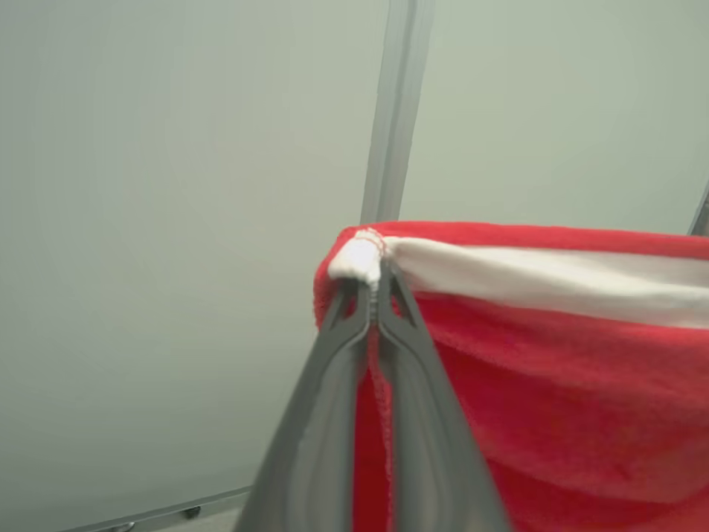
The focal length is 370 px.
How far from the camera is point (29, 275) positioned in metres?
0.444

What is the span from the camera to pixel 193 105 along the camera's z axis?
0.444m

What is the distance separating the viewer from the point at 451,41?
547 mm

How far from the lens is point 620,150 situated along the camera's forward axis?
0.780 meters

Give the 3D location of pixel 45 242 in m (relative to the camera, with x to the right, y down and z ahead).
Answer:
(-0.375, -0.028, 0.438)

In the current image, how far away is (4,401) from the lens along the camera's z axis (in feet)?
1.586

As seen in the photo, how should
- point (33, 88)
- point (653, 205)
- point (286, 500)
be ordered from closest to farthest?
point (286, 500) → point (33, 88) → point (653, 205)

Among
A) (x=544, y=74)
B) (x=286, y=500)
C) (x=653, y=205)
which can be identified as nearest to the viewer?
(x=286, y=500)

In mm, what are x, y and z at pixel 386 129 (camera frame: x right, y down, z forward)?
(51, -213, 557)

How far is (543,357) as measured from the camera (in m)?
0.128

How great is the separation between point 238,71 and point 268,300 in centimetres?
32.7

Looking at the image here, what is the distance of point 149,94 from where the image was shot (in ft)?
1.389

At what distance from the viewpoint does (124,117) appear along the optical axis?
1.385 feet

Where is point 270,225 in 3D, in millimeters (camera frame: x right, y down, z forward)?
(-122, -62, 538)

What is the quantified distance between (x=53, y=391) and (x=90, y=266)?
0.638 feet

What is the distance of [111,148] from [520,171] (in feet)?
2.195

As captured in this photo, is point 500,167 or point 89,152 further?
point 500,167

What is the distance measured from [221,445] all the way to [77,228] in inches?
16.67

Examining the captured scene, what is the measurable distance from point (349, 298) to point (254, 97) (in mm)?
460

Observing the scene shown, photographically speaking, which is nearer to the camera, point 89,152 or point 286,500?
point 286,500

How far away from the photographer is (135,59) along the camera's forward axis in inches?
15.95

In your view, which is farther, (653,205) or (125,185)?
(653,205)

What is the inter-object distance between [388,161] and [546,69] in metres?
0.349
